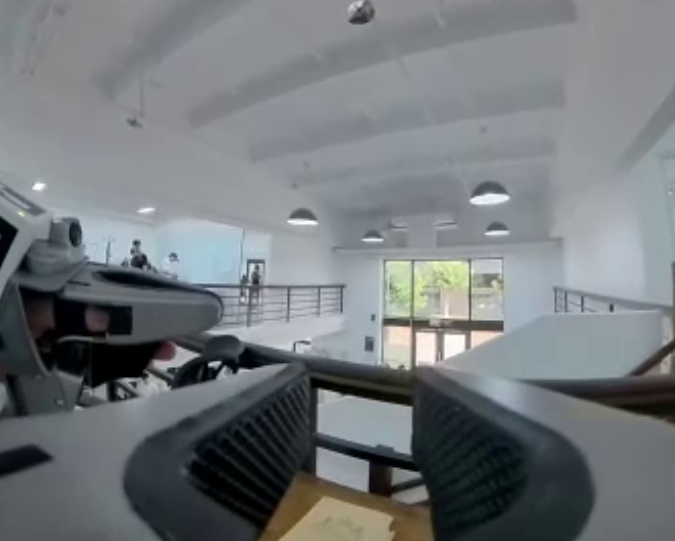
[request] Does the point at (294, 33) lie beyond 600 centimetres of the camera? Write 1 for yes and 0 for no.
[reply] 0
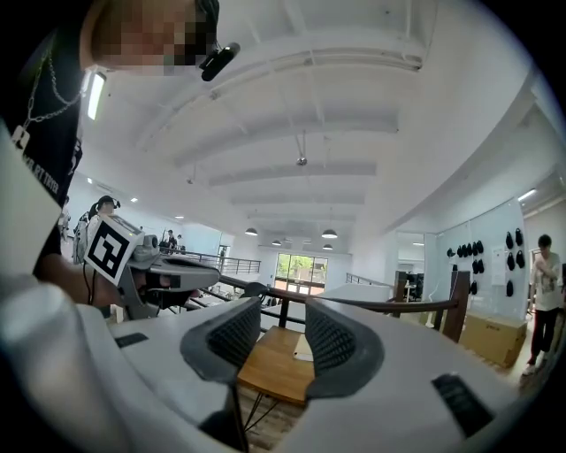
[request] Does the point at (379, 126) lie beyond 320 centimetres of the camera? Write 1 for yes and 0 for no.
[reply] 0
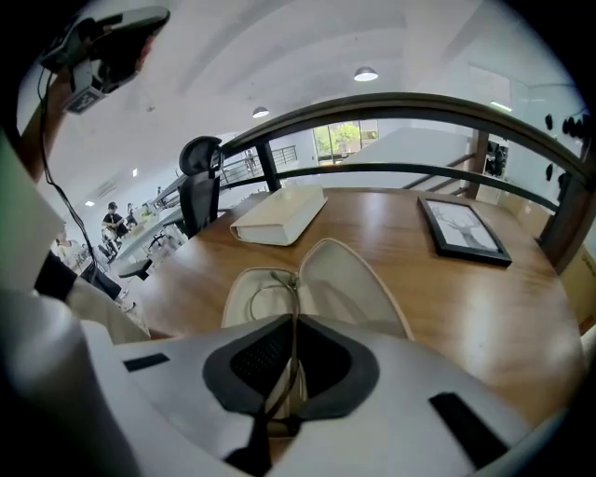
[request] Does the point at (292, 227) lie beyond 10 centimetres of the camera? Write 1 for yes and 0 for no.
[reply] 1
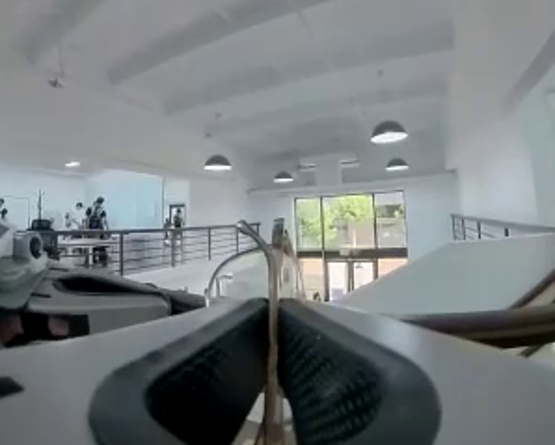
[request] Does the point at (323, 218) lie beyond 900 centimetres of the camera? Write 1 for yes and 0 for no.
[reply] 0
